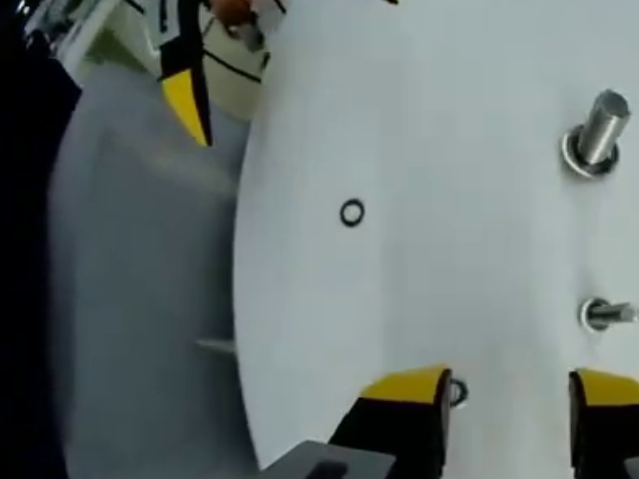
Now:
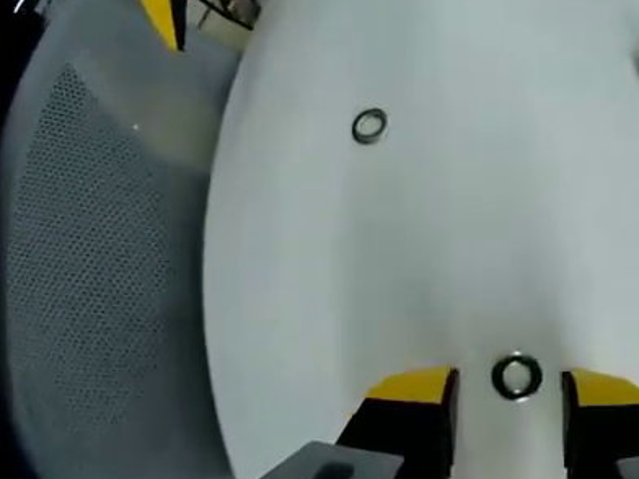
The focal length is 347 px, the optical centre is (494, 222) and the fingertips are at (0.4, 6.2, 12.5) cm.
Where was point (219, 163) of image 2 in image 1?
[240, 224]
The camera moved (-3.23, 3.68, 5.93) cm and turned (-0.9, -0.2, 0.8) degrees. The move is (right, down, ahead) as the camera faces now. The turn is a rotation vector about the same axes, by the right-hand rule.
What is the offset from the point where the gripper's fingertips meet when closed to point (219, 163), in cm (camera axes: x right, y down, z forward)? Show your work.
Same point in image 1: (240, 224)
Lens distortion: too large to triangulate
Estimated depth ~ 15.3 cm
Right of the camera ~ -16.1 cm
Down from the camera ~ -3.4 cm
From the fingertips = (right, down, depth) - fingertips = (-16.1, -3.4, 15.3) - (0.4, 6.2, 12.5) = (-16.5, -9.6, 2.8) cm
Between the fingers? no
